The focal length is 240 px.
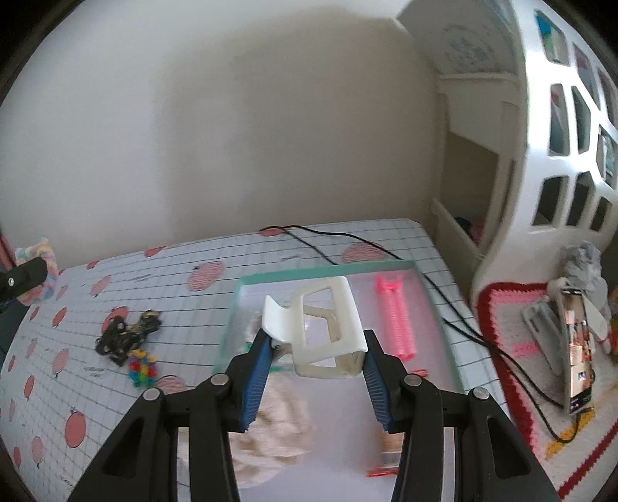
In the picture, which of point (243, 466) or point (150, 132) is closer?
point (243, 466)

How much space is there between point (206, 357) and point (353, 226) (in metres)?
0.31

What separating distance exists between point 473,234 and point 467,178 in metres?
0.13

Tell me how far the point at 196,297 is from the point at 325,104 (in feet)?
1.30

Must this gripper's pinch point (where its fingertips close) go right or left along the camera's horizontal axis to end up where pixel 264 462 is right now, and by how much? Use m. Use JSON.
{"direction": "left", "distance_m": 0.040}

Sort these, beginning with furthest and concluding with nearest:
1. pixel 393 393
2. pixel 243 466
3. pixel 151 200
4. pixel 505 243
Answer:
pixel 151 200, pixel 505 243, pixel 243 466, pixel 393 393

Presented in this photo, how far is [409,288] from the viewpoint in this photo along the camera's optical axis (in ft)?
0.92

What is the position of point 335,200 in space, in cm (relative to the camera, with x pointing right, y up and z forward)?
(4.8, 15.3, 48.6)

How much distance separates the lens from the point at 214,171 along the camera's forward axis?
1.428 feet

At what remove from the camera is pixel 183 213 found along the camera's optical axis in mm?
494

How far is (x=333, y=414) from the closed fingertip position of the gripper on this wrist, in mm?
109

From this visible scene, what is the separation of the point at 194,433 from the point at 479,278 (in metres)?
0.30

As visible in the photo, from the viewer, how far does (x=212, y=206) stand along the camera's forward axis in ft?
1.60

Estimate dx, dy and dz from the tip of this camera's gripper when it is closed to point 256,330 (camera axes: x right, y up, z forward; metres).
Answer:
(-0.059, -0.022, 0.105)

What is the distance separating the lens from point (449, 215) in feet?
1.29

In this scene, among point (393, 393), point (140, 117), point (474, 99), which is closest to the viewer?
point (393, 393)

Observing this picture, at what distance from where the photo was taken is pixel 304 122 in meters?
0.38

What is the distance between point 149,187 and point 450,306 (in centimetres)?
63.7

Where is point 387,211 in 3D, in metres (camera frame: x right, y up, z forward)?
(0.165, 0.137, 0.497)

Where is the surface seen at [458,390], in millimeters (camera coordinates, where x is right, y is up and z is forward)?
(140, -113, 177)

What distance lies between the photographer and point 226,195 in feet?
1.55

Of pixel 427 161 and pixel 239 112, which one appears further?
pixel 427 161

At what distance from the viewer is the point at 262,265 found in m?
0.36

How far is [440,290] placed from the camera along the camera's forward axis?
0.925ft

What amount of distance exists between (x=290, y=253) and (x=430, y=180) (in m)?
0.34

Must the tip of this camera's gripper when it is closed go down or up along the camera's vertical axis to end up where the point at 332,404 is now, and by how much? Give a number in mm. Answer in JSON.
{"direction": "down", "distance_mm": 83}
